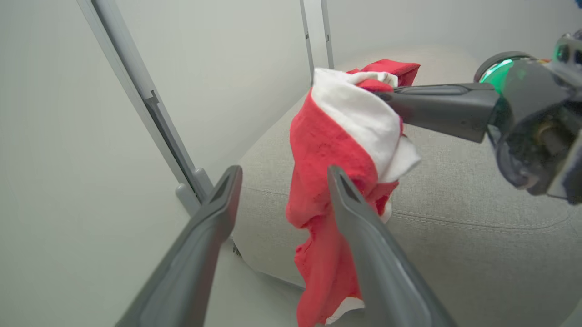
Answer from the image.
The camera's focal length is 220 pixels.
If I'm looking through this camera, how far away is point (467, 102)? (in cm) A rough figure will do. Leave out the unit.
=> 12
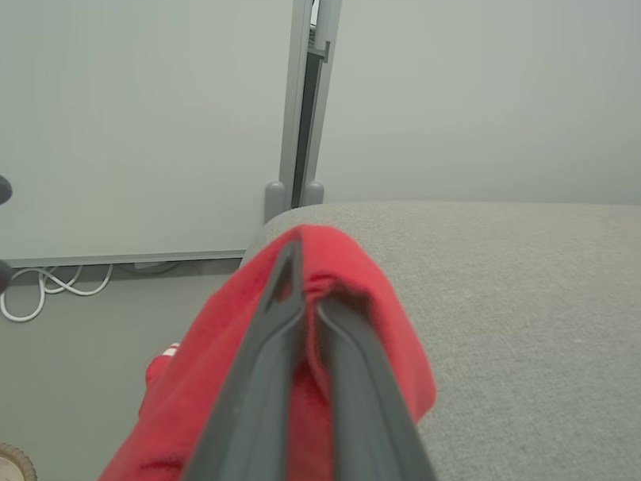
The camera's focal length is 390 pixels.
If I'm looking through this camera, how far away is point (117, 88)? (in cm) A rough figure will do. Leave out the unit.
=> 60
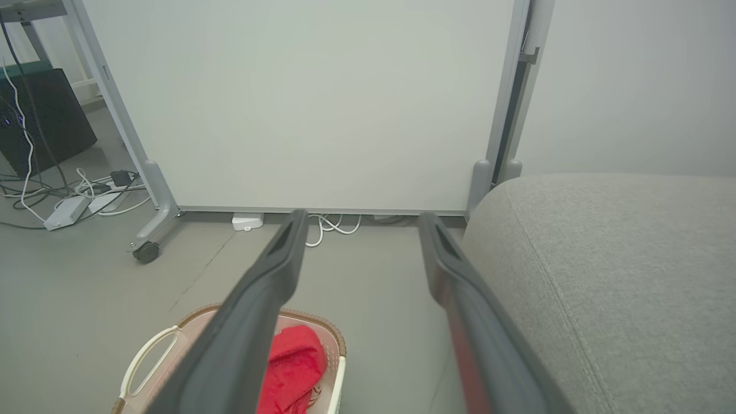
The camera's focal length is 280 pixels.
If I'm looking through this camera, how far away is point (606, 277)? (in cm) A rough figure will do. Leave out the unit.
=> 25
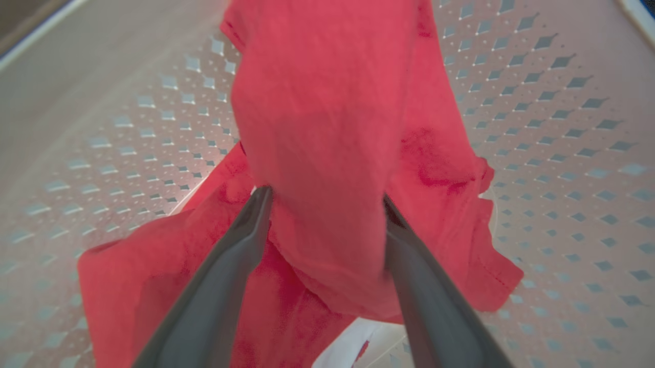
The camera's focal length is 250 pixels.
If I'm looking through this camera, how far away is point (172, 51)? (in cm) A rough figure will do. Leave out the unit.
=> 10
